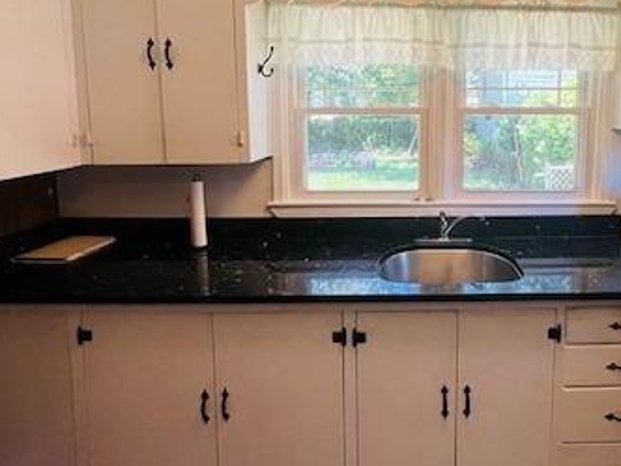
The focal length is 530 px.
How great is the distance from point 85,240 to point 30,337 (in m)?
0.59

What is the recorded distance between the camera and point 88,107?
226 cm

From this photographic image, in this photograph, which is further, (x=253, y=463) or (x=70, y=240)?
(x=70, y=240)

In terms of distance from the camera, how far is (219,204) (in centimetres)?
256

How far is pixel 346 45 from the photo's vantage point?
2.26 meters

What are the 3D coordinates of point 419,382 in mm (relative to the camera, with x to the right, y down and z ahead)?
(391, 508, 1856)

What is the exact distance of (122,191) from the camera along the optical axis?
8.58 ft

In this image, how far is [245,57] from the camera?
83.1 inches

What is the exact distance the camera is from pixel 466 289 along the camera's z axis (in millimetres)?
1752

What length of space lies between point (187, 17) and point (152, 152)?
0.56 m

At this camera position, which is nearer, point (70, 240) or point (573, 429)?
point (573, 429)

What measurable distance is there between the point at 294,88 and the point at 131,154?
0.74 meters

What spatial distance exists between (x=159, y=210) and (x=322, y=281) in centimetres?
103

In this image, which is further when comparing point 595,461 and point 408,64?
point 408,64

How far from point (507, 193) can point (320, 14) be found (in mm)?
1190

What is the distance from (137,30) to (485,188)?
163cm

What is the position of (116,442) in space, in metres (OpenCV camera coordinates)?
(-0.63, 0.70, 2.08)

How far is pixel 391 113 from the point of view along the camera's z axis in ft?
7.87

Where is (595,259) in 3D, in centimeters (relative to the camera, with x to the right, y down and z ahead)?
(115, 11, 198)

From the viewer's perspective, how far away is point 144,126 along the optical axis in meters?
2.25

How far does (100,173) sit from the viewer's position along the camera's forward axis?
2608 mm
